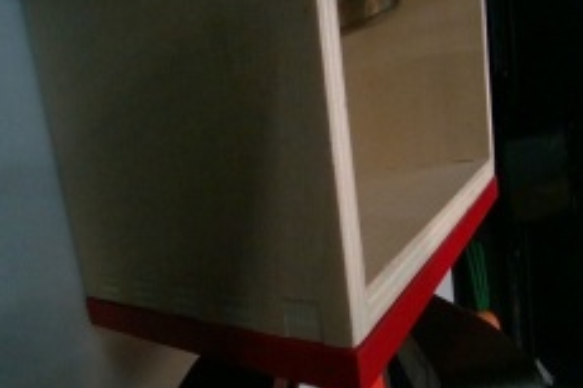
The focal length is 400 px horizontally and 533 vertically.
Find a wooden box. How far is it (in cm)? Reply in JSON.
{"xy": [247, 181], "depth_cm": 6.9}
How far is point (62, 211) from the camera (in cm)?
10.2
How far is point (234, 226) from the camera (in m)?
0.07
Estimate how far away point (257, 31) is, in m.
0.06
